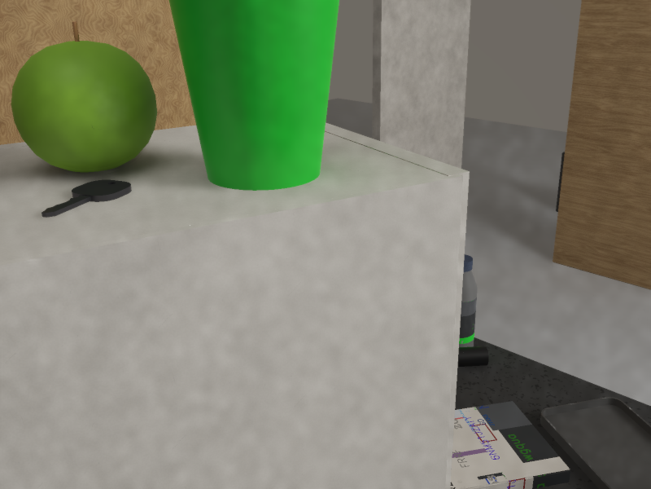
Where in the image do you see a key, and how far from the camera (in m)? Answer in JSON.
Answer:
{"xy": [91, 194], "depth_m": 0.344}

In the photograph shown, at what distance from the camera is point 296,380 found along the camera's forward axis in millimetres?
362

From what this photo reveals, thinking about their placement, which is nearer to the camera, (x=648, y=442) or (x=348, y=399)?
(x=348, y=399)

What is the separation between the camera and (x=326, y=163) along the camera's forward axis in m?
0.40

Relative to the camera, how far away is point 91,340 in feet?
0.98

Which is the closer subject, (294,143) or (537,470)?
(294,143)

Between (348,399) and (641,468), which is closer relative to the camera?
(348,399)

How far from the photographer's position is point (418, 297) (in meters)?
0.39

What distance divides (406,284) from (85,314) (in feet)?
0.56

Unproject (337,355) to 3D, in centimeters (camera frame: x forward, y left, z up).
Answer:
(37.0, -0.6, -5.9)

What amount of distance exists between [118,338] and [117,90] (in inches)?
5.32

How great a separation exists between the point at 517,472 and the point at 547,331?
1824 millimetres

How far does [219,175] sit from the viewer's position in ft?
1.19

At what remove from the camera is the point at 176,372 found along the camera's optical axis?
324 mm

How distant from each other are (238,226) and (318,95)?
8.3cm

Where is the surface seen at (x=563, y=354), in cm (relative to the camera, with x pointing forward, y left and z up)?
(227.4, -77.9, -35.8)

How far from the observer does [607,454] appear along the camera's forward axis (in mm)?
731

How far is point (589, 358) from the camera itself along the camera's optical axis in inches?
88.47
